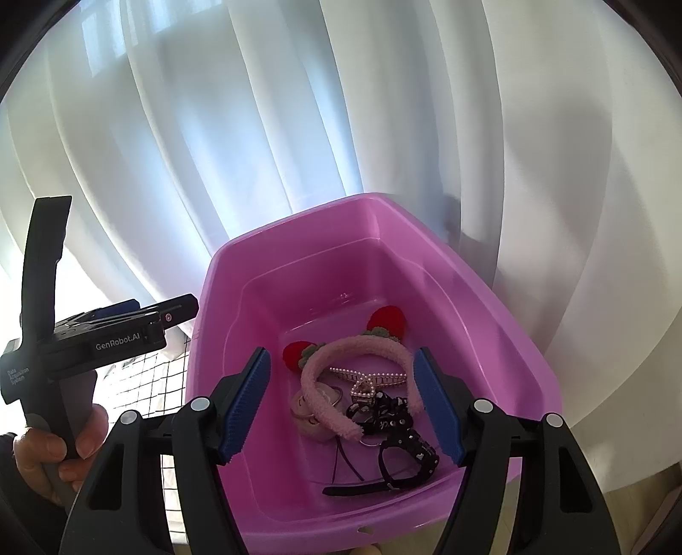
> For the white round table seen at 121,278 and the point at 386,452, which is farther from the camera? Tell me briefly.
There isn't a white round table in this view.
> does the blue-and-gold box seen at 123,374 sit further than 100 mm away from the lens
This photo doesn't show any blue-and-gold box.
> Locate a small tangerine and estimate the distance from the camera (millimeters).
I don't see any small tangerine in this image.
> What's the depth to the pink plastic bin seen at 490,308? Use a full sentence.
The image puts the pink plastic bin seen at 490,308 at a depth of 178 mm.
